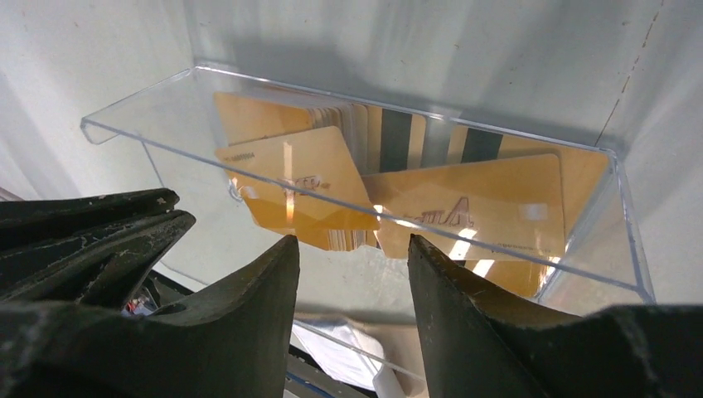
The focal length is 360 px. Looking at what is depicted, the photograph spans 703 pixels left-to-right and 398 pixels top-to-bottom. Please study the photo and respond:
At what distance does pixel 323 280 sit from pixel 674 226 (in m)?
0.20

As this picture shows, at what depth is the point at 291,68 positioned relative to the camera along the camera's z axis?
15.8 centimetres

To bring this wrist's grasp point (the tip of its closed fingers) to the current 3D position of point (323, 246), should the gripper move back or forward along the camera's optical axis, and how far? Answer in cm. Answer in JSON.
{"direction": "forward", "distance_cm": 5.1}

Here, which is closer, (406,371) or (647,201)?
(647,201)

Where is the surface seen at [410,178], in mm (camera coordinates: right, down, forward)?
(25, -10, 157)

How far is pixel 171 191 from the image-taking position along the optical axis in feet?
0.54

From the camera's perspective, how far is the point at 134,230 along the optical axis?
0.14 meters

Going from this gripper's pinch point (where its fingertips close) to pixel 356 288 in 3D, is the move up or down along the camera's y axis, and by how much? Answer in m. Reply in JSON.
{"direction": "down", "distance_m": 0.044}

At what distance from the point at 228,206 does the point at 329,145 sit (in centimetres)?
12.8

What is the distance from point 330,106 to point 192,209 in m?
0.18

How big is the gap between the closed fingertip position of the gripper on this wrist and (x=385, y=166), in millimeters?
37

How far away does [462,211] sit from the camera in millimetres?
157

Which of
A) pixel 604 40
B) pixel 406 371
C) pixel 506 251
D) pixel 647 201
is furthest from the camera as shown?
pixel 406 371

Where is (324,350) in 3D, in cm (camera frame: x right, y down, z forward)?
(-2.7, 13.4, 31.9)

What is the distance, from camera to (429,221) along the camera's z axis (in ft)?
0.55

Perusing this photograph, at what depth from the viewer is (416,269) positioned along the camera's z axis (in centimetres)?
12.7

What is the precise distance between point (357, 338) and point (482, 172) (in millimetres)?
193

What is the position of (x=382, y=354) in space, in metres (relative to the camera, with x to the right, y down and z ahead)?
(0.022, 0.120, 0.278)

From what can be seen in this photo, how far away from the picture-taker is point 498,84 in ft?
0.41

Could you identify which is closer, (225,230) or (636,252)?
(636,252)

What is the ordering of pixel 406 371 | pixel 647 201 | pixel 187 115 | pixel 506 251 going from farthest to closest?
pixel 406 371 > pixel 187 115 > pixel 506 251 > pixel 647 201

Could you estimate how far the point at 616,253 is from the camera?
0.14 meters

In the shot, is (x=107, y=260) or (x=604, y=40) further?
(x=107, y=260)

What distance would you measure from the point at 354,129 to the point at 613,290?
0.445 feet

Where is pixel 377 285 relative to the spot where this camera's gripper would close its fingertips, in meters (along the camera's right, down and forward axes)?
(0.016, 0.039, 0.085)

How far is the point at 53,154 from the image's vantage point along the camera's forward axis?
1.077ft

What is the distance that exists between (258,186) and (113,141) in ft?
0.50
